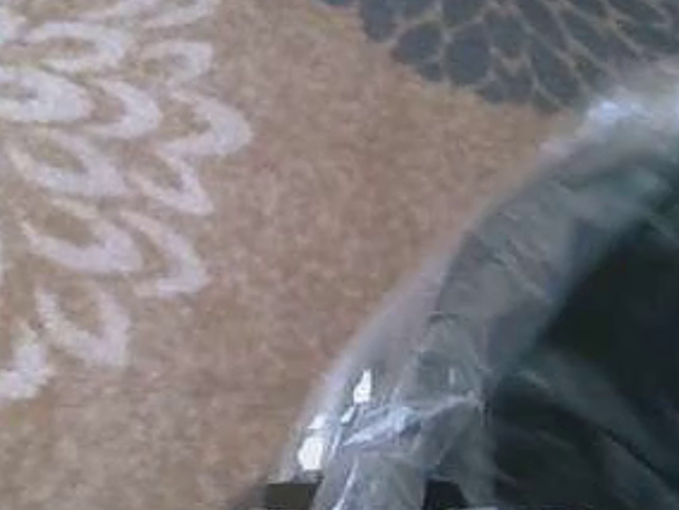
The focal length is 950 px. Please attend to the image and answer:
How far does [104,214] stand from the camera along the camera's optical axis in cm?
47.6

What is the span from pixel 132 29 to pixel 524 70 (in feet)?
0.853

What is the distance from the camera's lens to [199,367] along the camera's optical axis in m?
0.452

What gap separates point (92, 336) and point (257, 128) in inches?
6.38

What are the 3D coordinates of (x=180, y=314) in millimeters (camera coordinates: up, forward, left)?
(-30, 462, 78)

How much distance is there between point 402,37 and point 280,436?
29.0 cm

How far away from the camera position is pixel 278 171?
527 millimetres

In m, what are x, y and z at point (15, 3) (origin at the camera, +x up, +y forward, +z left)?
(0.140, 0.525, 0.181)

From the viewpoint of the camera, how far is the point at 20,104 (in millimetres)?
492

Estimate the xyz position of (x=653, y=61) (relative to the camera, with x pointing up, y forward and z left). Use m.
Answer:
(0.139, 0.690, -0.226)

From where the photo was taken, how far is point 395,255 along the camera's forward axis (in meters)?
0.525

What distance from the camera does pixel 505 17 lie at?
2.162 feet

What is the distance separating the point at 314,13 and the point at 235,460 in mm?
299

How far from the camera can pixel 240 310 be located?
0.475 metres

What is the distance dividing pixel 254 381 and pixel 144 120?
6.28 inches

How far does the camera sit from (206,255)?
484 mm

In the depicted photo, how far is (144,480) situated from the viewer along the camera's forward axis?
41.5 cm
